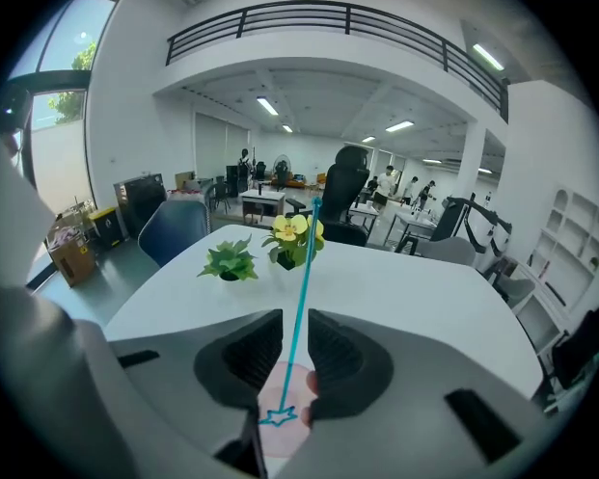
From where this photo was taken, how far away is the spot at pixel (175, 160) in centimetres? 230.0 centimeters
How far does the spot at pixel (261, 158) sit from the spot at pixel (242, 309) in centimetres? 647.3 centimeters
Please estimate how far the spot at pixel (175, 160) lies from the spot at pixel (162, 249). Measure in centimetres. 325.5 centimeters
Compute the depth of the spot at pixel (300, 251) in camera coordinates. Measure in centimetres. 24.3 centimeters
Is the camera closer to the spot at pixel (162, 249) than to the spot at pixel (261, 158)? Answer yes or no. Yes
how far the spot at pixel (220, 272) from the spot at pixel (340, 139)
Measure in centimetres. 622.1 centimeters
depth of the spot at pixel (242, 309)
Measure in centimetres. 24.6 centimeters
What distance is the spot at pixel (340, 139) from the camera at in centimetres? 479.0 centimeters
